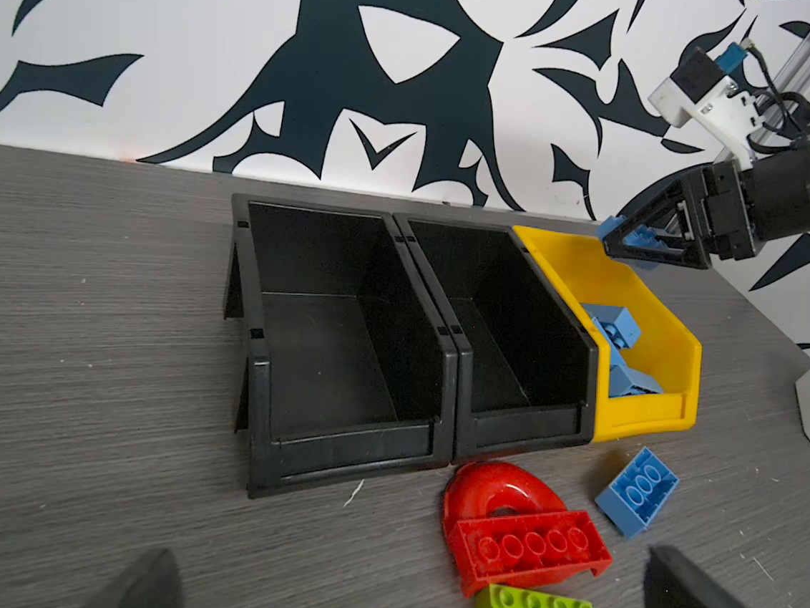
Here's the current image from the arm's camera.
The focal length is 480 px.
[request] If you cut the photo in half but wanted to keep the blue lego at (x=643, y=485), which half would you keep, left or right?
[reply] Right.
[request] Which gripper side, right or left, should face the blue lego at (x=643, y=485) for a sideways push, as the camera sees it?
[reply] Right.
